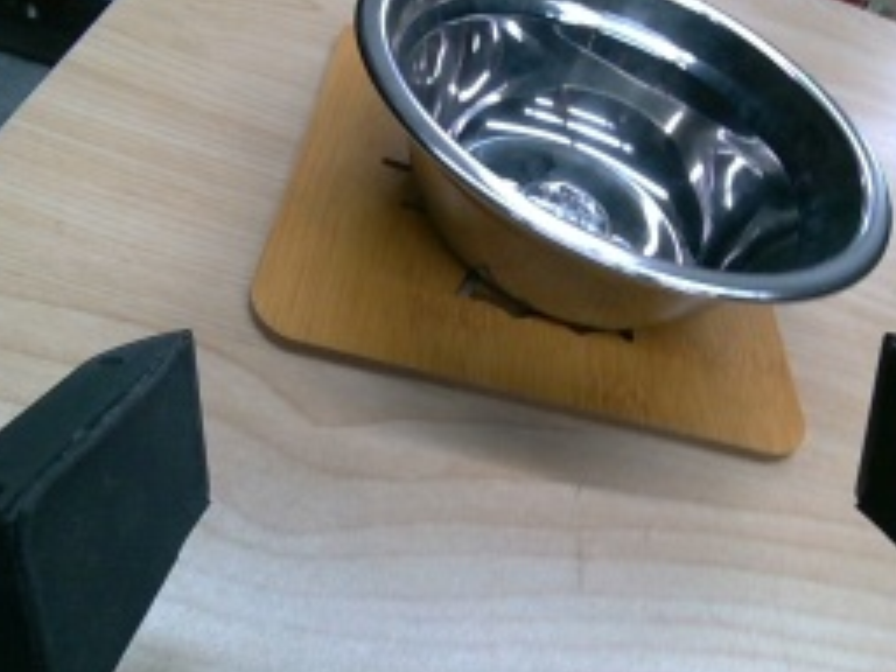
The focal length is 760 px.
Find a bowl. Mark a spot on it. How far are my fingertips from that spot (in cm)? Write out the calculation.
Where the fingertips would meet: at (534, 369), depth ≈ 11.2 cm
Bowl: at (621, 124), depth ≈ 23.7 cm
Ahead = object depth − fingertip depth = 23.7 − 11.2 = 12.5 cm
Right of the fingertips ≈ 3.9 cm
Down from the fingertips ≈ -6.9 cm
Distance = √(ahead² + right² + down²) = √(12.5² + 3.9² + (-6.9)²) = 14.8 cm
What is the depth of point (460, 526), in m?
0.151
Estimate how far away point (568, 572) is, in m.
0.151
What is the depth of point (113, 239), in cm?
17.1
